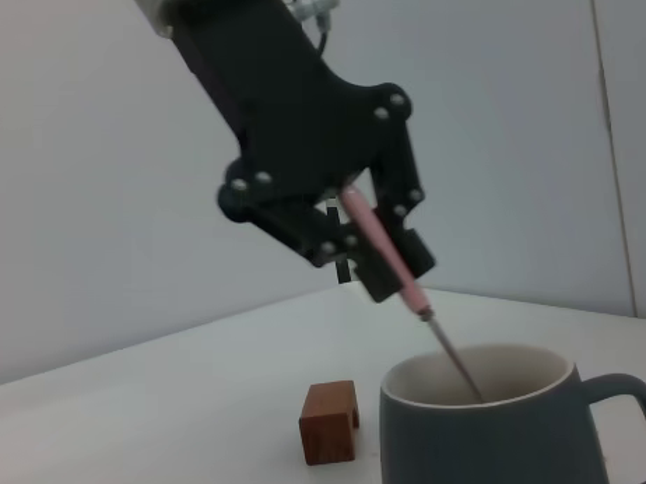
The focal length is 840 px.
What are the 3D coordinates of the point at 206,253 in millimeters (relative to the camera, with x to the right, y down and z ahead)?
(-133, 14, 963)

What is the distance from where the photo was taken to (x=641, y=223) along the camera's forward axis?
2.274 feet

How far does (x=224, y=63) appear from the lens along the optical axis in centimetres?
34.6

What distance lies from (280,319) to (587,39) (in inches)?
16.77

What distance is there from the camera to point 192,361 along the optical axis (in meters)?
0.801

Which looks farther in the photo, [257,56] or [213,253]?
[213,253]

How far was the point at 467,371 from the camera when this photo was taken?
1.266 feet

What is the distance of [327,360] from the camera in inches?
28.94

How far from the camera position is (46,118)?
0.872 meters

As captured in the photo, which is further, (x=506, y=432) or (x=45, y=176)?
(x=45, y=176)

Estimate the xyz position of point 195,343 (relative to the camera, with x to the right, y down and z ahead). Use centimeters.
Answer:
(-13.1, 10.4, 86.9)

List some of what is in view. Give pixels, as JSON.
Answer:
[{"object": "pink spoon", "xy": [383, 246]}]

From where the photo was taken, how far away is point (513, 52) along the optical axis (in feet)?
2.498

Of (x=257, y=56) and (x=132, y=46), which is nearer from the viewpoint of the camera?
(x=257, y=56)

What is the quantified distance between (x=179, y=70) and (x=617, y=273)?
0.508 meters

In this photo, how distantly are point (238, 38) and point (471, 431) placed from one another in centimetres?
18.2

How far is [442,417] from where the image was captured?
0.326 meters

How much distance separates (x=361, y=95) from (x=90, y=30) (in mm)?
615
